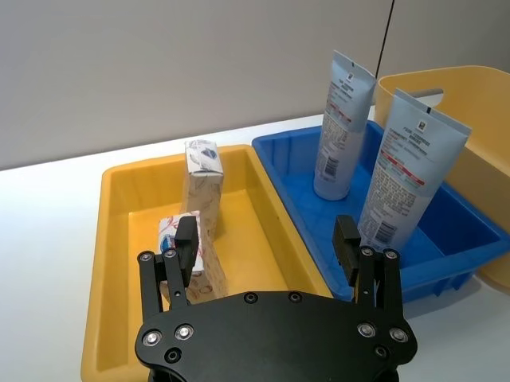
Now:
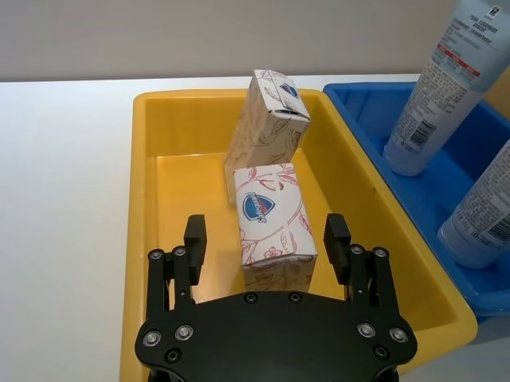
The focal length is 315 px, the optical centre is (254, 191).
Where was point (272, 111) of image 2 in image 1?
[192, 172]
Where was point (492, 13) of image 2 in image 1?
[349, 77]
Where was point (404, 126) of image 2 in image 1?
[319, 162]
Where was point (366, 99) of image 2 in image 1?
[291, 144]
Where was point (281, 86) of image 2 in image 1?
[202, 151]
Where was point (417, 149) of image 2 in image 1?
[331, 178]
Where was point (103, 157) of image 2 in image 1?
[86, 219]
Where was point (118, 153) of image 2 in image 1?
[98, 214]
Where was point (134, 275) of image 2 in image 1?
[95, 302]
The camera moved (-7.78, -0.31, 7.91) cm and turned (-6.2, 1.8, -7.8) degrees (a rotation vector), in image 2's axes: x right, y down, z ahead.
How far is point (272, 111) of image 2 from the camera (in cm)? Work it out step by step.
Match in image 1: (192, 172)
Lens distortion: small
With the camera's turn undone = (192, 172) rotated by (6.2, -1.8, 7.8) degrees = (186, 128)
Disparity in x = 186 - 272 = -86 px
Pixels from centre = 186 - 254 = -68 px
Depth = (focal length × move right - pixels from centre × move ahead) / disparity = (315 × (-7.78) - (-68) × 7.91) / (-86) = (-2450.7 - (-537.88)) / (-86) = -1912.82 / (-86) = 22.2 cm
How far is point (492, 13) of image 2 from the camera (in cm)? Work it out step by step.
Match in image 1: (349, 77)
Lens distortion: small
With the camera's turn undone = (349, 77) rotated by (6.2, -1.8, 7.8) degrees = (360, 52)
Disparity in x = 360 - 492 = -132 px
Pixels from centre = 360 - 254 = 106 px
Depth = (focal length × move right - pixels from centre × move ahead) / disparity = (315 × (-7.78) - 106 × 7.91) / (-132) = (-2450.7 - 838.46) / (-132) = -3289.16 / (-132) = 24.9 cm
